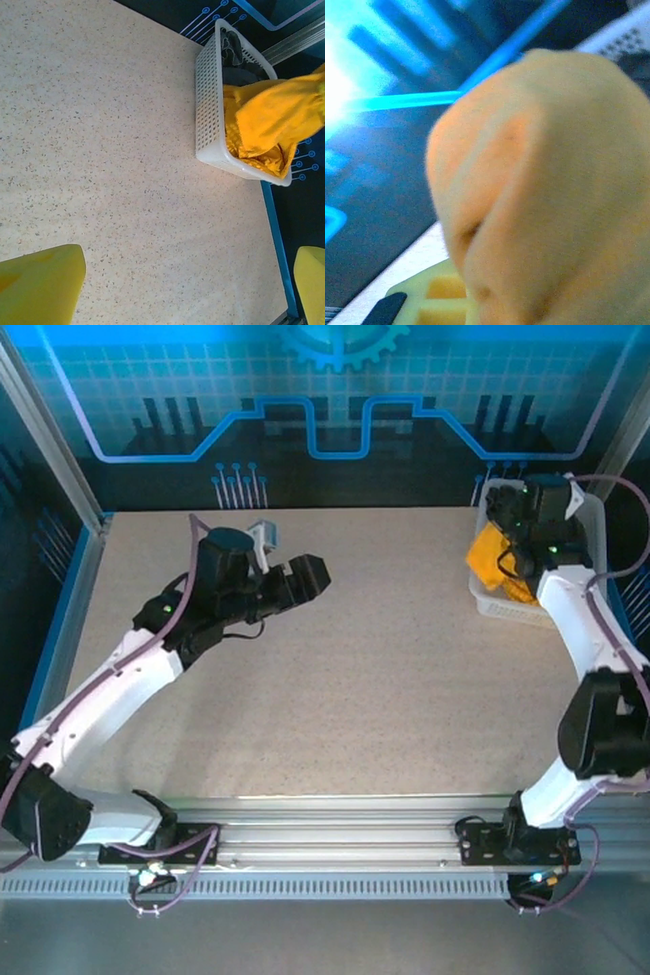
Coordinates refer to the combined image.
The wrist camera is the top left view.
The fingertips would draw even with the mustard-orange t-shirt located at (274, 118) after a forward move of 369 mm.
